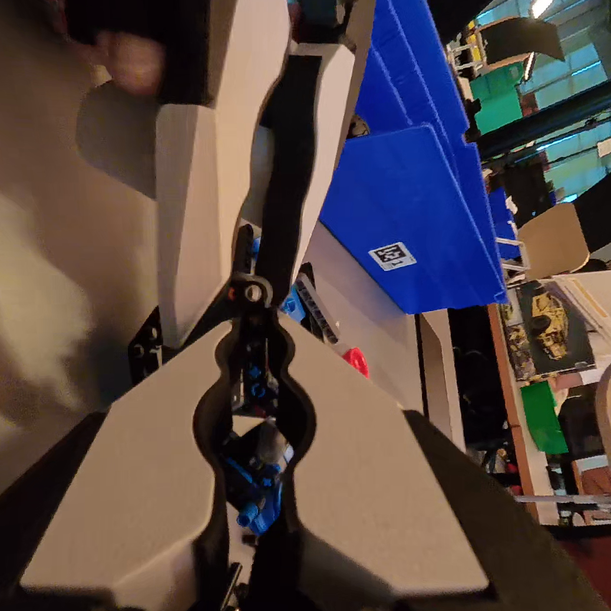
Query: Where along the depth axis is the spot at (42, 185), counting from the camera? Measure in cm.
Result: 16.6 centimetres
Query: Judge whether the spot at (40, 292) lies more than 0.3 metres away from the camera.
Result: No
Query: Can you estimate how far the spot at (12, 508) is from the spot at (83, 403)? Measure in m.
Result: 0.094 metres
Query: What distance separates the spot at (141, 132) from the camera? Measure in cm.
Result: 13.6 centimetres
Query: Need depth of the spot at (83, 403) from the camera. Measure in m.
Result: 0.154 metres
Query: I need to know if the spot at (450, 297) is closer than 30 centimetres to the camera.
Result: No
